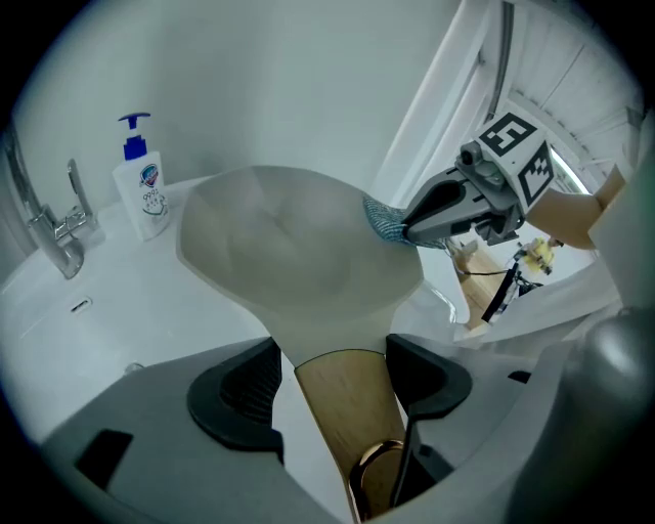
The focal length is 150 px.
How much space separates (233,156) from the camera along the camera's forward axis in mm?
340

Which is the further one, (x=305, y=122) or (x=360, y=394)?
(x=305, y=122)

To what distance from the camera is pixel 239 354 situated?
0.07 m

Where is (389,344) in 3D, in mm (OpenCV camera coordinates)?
(40, 57, 94)

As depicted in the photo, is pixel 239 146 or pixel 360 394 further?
pixel 239 146

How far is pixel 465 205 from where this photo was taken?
0.440 ft

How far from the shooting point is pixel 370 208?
202mm

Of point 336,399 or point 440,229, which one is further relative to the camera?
point 440,229

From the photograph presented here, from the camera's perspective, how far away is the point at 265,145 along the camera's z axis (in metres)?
0.38

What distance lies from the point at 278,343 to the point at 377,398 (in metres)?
0.07

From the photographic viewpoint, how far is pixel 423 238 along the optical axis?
177mm

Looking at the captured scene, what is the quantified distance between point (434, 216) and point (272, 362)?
210 millimetres

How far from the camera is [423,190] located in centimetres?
18.9

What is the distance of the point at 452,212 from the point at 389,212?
0.265 feet

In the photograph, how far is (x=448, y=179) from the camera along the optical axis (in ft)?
0.52

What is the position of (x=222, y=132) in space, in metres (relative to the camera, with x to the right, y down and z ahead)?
(-0.272, -0.324, 0.274)

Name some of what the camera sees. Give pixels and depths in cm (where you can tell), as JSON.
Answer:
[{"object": "pan", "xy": [297, 255]}, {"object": "scrubber", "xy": [382, 218], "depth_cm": 19.1}]

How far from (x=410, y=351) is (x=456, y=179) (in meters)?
0.20
